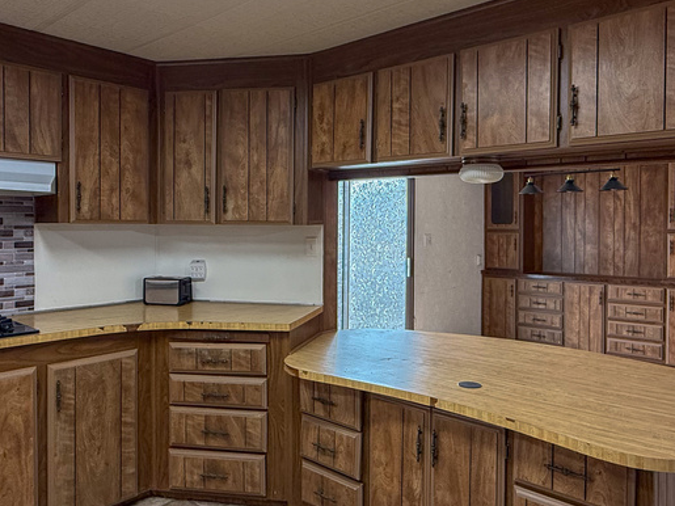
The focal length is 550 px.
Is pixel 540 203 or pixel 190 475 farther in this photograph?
pixel 540 203

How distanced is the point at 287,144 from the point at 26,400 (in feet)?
5.72

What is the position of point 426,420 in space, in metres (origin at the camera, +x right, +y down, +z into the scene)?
(0.35, 0.64, 2.12)

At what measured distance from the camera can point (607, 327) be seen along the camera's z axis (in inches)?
201

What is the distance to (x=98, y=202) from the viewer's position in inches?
119

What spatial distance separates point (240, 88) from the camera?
10.2 ft

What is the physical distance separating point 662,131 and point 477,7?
94cm

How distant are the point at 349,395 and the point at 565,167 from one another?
1.43 metres

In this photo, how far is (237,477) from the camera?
111 inches

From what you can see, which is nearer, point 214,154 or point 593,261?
point 214,154

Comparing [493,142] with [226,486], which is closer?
[493,142]

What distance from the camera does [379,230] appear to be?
4595 mm

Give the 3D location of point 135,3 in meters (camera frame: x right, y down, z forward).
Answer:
(-0.86, -1.08, 2.36)

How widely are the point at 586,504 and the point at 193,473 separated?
1.94m

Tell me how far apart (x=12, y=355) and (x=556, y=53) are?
2.59 meters

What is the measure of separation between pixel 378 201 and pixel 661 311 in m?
2.81

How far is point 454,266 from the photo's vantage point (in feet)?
17.7

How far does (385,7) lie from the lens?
91.6 inches

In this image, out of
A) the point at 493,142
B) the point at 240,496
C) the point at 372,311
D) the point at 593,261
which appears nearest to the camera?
the point at 493,142

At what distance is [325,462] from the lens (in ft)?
8.34

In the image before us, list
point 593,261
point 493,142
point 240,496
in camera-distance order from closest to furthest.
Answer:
point 493,142, point 240,496, point 593,261

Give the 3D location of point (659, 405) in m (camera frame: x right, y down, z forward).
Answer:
(1.07, 0.50, 1.76)

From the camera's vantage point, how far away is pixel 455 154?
2379 mm
